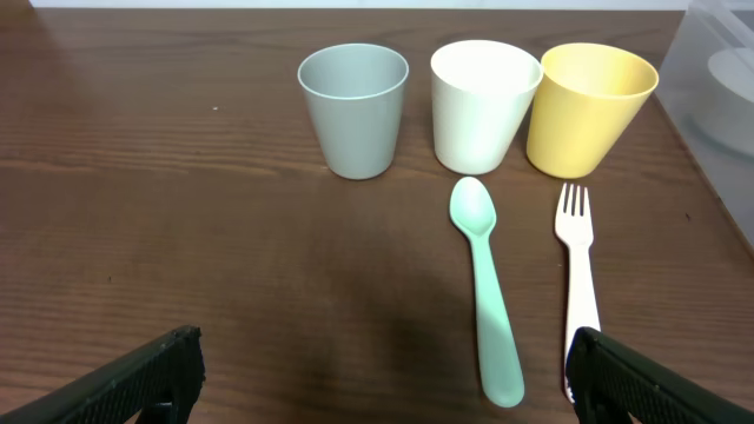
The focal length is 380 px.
With image x growing to the right, if the target is the grey cup located at 351,74 and the gripper is at the white cup located at 485,71, is the error (target x minus gripper x) negative or positive? negative
Reading the image from right to left, which do you come to first, the grey cup located at 351,74 or the white cup located at 485,71? the white cup
